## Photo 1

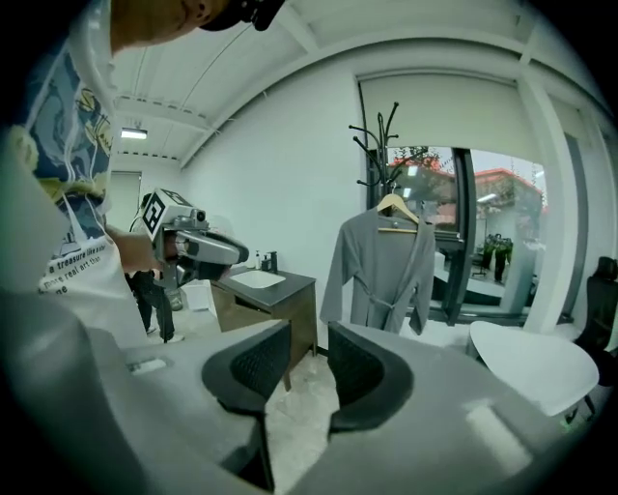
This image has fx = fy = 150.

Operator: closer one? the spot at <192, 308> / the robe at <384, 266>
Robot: The robe at <384, 266>
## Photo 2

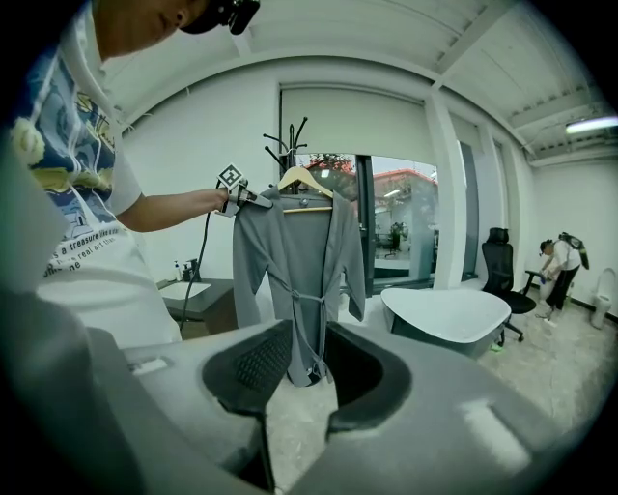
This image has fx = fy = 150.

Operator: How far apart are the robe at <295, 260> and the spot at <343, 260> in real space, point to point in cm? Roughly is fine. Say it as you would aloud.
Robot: Eighteen centimetres
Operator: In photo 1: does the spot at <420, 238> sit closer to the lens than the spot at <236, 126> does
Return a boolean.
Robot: True
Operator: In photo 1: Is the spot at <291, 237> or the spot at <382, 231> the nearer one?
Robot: The spot at <382, 231>
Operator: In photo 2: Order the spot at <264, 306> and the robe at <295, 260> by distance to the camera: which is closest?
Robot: The robe at <295, 260>
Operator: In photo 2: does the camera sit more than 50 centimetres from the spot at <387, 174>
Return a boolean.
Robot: True
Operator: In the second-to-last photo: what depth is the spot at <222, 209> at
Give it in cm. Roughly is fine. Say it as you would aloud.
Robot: One hundred seventy-one centimetres
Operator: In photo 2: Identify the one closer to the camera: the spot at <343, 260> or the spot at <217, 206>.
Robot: The spot at <217, 206>
